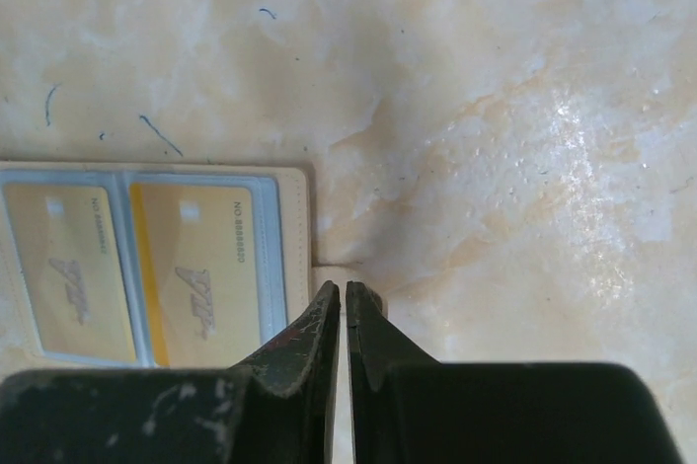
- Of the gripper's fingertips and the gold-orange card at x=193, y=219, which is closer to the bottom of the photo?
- the gripper's fingertips
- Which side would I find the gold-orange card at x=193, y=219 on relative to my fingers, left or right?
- left
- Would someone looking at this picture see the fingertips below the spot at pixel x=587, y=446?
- no
